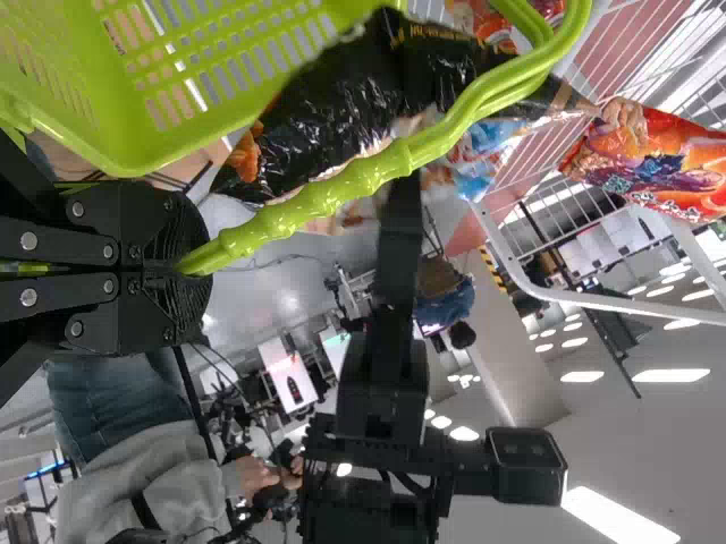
[request] Tell me how far into the scene the point at (187, 524) sits, measured from the camera. (Unit: centimeters)
[reply] ~96.9 centimetres
[request] In this picture, how far from the camera is the point at (196, 58), in centimeters?
[reply] ~32.9 centimetres
[request] If I'm looking through this camera, how far away is the point at (277, 122), in centimeters?
[reply] ~19.4 centimetres
